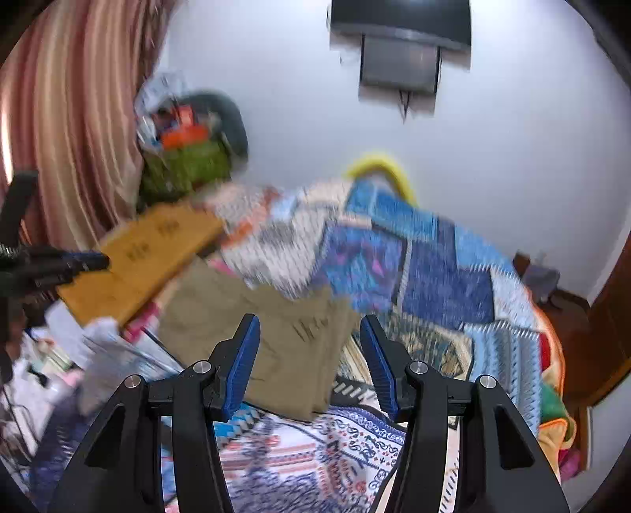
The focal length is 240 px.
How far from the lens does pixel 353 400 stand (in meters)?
0.245

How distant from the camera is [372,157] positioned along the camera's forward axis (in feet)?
4.197

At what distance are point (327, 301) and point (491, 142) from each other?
52.89 inches

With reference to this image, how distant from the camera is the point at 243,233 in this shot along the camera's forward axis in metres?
0.813

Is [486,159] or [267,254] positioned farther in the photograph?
[486,159]

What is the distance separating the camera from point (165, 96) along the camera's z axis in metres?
1.253

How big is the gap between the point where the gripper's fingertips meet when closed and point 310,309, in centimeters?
21.9

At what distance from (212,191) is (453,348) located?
100.1 cm

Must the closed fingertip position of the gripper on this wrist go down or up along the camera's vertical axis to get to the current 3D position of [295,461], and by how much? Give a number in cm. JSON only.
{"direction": "down", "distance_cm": 16.9}

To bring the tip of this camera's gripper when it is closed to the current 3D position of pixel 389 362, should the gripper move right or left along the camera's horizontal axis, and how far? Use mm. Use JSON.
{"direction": "right", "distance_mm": 28}

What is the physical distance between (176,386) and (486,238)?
1.695 metres

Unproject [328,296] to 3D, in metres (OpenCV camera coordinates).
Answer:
(0.029, 0.050, 0.350)

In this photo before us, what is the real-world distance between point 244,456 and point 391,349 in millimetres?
215

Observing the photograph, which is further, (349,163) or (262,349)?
(349,163)

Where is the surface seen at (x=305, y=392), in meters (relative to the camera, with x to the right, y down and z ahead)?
(-0.004, 0.149, 0.252)

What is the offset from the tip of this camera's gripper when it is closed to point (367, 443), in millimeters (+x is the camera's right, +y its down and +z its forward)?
(64, 162, 78)

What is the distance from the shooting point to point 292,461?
189mm

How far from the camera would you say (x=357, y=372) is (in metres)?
0.282

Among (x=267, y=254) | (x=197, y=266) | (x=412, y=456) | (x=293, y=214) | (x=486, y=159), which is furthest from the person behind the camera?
(x=486, y=159)

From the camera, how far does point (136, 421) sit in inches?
1.75

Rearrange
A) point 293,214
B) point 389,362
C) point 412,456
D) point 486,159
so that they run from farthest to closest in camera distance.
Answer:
point 486,159 → point 293,214 → point 389,362 → point 412,456

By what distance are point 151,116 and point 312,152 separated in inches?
47.97

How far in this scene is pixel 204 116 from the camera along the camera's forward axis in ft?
3.979

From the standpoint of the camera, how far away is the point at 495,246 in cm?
126.0

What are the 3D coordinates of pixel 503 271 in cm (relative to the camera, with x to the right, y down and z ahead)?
(45.8, 2.3, 43.8)

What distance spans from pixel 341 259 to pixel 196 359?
0.365m

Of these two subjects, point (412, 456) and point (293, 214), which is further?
point (293, 214)
